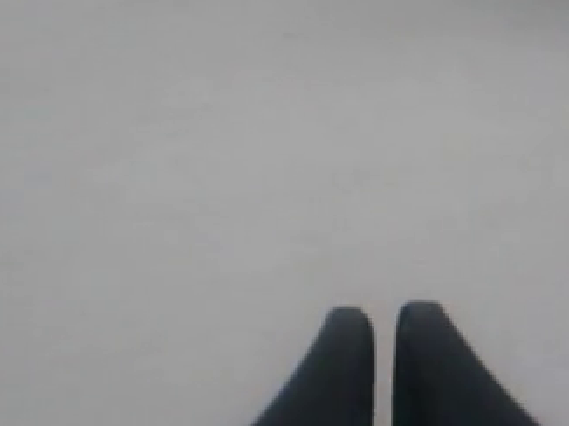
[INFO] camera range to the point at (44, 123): 31 cm
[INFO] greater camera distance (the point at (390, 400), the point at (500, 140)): the point at (500, 140)
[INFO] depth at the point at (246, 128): 32 cm
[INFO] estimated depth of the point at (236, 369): 27 cm
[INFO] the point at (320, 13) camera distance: 34 cm
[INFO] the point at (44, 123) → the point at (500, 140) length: 16 cm
